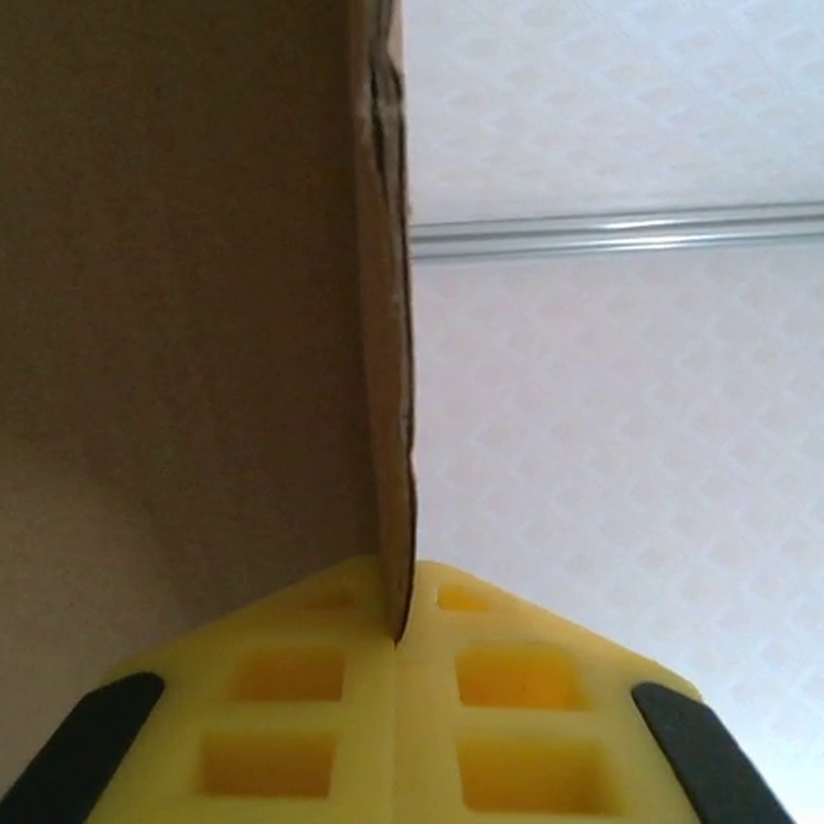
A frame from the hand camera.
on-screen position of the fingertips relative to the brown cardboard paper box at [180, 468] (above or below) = below
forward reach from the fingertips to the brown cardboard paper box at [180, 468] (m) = 0.027
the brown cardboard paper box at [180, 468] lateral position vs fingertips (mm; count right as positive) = -36
